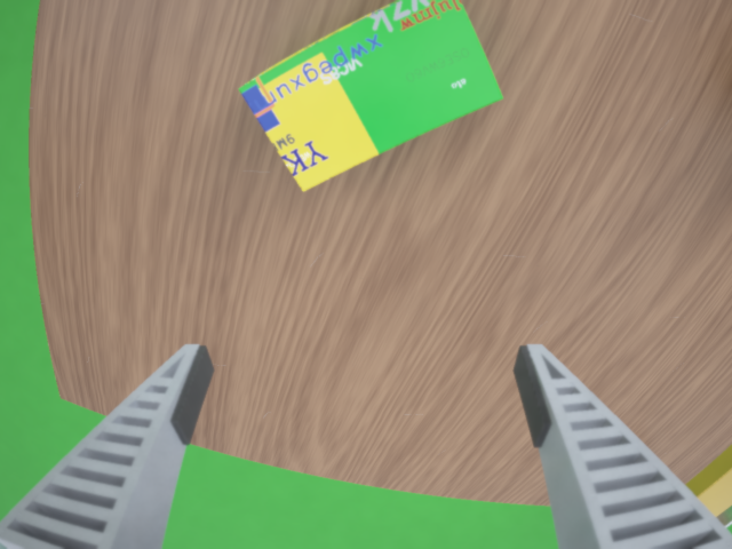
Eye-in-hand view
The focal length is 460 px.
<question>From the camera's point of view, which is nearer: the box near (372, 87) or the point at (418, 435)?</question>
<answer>the box near (372, 87)</answer>
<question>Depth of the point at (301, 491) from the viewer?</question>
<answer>about 167 centimetres</answer>
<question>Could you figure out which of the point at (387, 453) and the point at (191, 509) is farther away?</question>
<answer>the point at (191, 509)</answer>
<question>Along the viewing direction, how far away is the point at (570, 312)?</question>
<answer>about 29 centimetres</answer>
